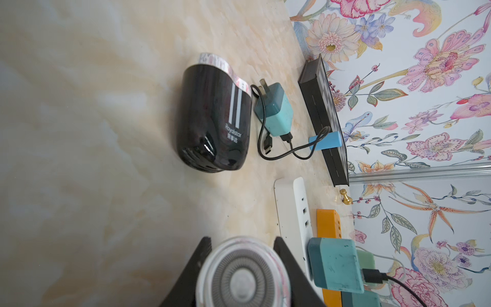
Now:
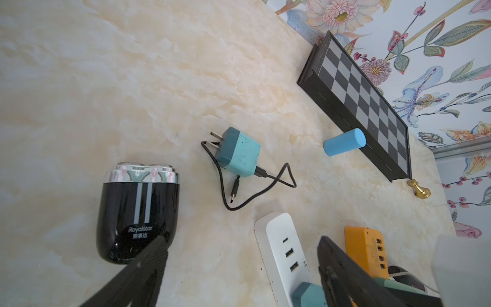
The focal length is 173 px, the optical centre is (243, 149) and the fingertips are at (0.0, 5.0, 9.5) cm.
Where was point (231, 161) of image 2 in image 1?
[279, 112]
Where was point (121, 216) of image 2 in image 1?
[219, 108]
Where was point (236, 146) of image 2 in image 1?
[282, 101]
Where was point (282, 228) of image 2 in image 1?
[301, 189]
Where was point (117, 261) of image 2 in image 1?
[208, 156]
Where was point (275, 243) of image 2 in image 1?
[297, 199]
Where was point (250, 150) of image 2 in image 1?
[289, 111]
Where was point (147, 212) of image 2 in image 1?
[237, 118]
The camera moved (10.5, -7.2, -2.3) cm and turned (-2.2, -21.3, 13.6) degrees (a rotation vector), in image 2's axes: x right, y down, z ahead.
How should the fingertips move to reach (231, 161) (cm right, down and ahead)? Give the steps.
Same point in image 1: (279, 112)
Lens distortion: small
Corrected for the turn = (279, 112) rotated by (2.2, 21.3, -13.6) degrees = (342, 81)
Disparity in x = 342 - 231 = 111 px
Pixels from centre = 342 - 243 = 99 px
Depth = (focal length × move right - pixels from centre × move ahead) / disparity = (173 × 10.5 - 99 × (-2.3)) / 111 = (1816.5 - (-227.7)) / 111 = 2044.2 / 111 = 18.4 cm
Right of the camera = (x - centre x) × depth / focal length = (231 - 243) × 18.4 / 173 = -1.3 cm
Down from the camera = (y - centre y) × depth / focal length = (161 - 149) × 18.4 / 173 = 1.3 cm
Offset = (right, down, depth) - fingertips = (-1.3, 1.3, 18.4) - (0.0, 5.0, 9.5) = (-1.3, -3.7, 8.9) cm
Between the fingers? no
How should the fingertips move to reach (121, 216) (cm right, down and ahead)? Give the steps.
Same point in image 1: (219, 108)
Lens distortion: small
Corrected for the turn = (219, 108) rotated by (2.2, 21.3, -13.6) degrees = (274, 100)
Disparity in x = 274 - 121 = 153 px
Pixels from centre = 274 - 243 = 31 px
Depth = (focal length × move right - pixels from centre × move ahead) / disparity = (173 × 10.5 - 31 × (-2.3)) / 153 = (1816.5 - (-71.3)) / 153 = 1887.8 / 153 = 12.3 cm
Right of the camera ≈ -8.6 cm
Down from the camera ≈ 4.5 cm
Offset = (right, down, depth) - fingertips = (-8.6, 4.5, 12.3) - (0.0, 5.0, 9.5) = (-8.6, -0.5, 2.8) cm
Between the fingers? no
